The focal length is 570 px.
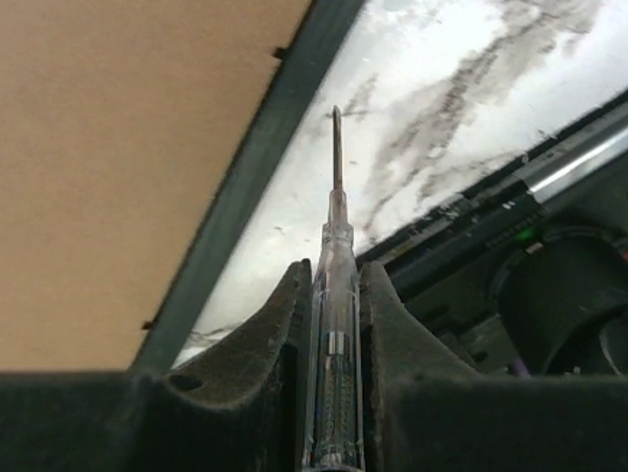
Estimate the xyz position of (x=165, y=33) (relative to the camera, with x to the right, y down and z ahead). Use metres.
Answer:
(-0.052, -0.071, 0.201)

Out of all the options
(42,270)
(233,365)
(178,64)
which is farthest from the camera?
(42,270)

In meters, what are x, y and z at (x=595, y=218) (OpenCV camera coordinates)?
(0.130, -0.008, 0.250)

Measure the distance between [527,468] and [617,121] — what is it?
9.63 inches

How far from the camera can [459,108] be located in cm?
22.4

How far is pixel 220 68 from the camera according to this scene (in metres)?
0.208

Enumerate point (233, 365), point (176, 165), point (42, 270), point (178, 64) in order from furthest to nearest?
1. point (42, 270)
2. point (176, 165)
3. point (178, 64)
4. point (233, 365)

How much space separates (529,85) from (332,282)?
0.456 feet

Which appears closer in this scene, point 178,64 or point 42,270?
point 178,64

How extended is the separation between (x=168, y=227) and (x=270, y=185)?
1.83 inches

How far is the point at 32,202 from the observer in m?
0.231

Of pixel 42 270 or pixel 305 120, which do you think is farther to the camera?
pixel 42 270

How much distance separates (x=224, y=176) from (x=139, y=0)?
72 millimetres

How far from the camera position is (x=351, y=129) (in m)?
0.225

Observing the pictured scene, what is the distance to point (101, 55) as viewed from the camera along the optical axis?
203 millimetres

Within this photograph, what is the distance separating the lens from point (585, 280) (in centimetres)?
21.8

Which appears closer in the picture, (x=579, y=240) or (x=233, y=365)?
(x=233, y=365)

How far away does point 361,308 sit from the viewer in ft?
0.373

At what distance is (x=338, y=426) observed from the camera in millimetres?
103

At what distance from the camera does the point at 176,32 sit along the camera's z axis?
201mm

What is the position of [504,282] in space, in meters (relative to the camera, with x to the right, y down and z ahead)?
(0.087, 0.021, 0.252)

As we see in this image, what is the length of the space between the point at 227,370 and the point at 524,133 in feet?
0.627

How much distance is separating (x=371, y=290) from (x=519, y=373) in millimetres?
205
